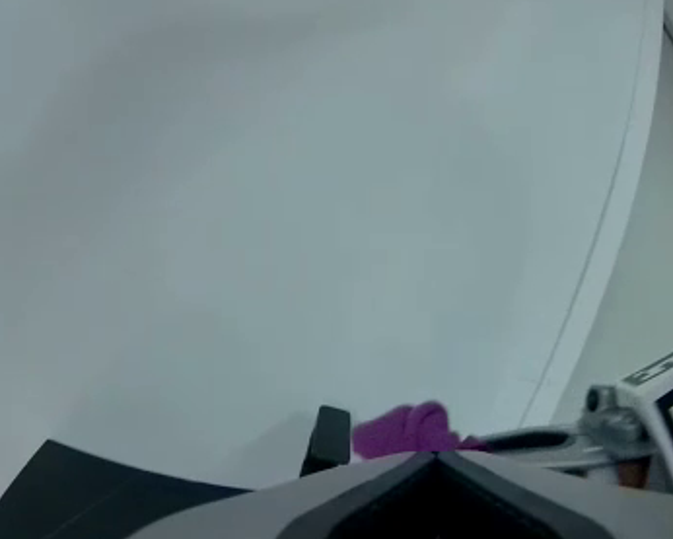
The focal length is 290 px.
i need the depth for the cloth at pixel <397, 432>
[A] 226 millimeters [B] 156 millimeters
B
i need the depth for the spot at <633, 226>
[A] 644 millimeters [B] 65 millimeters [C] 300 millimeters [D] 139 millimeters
A
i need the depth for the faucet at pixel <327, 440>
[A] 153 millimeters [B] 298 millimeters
B
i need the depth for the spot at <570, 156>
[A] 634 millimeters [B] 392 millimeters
B
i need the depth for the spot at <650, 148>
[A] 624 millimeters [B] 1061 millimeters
A
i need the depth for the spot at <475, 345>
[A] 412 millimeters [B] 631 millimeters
A
